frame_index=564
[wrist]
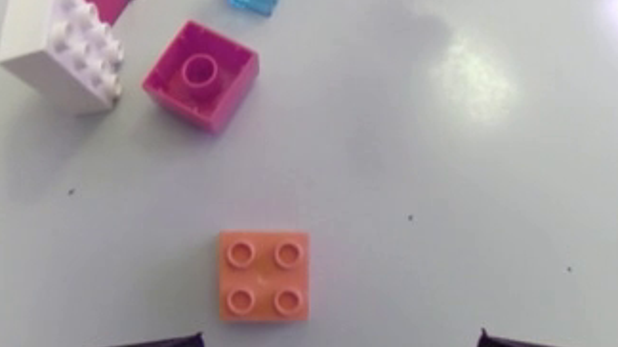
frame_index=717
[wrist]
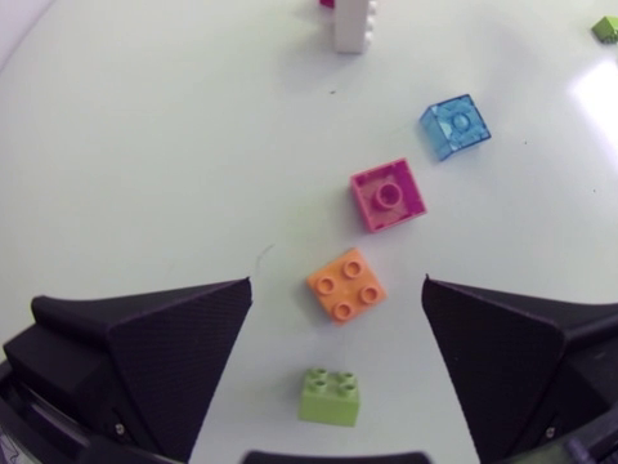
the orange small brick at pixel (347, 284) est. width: 3.4cm
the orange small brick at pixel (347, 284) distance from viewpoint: 15.2cm
